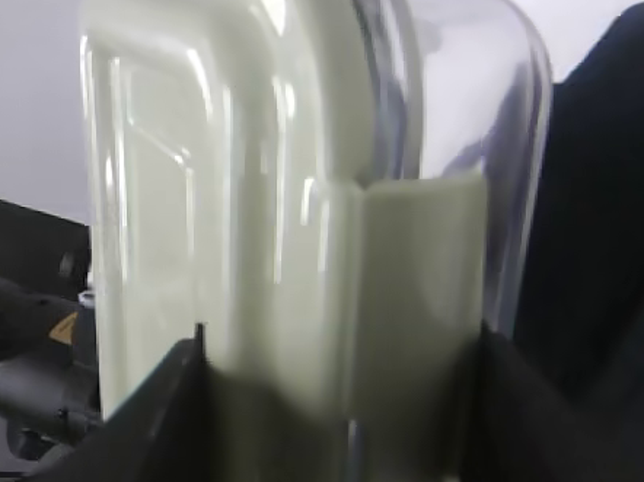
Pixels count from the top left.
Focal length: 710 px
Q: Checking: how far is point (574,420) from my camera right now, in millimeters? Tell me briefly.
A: Point (574,420) sits about 88 mm away.
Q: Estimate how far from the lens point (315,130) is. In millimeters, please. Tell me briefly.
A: Looks like 89 mm.
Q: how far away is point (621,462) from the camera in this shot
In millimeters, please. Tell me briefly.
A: Maybe 79 mm.
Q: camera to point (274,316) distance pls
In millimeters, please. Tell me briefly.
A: It's roughly 98 mm from the lens.
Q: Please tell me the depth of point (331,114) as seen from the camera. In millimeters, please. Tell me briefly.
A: Estimated at 88 mm.
